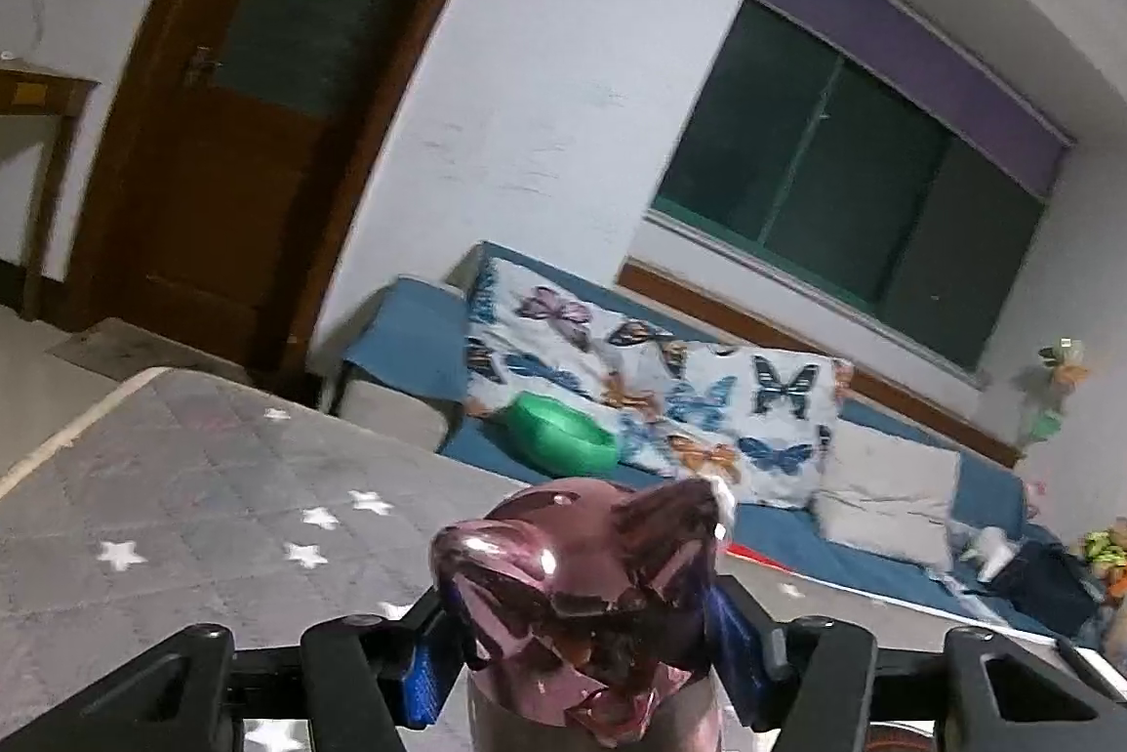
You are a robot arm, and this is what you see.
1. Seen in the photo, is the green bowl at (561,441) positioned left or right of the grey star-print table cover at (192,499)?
right
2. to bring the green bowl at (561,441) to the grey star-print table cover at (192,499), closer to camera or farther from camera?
closer
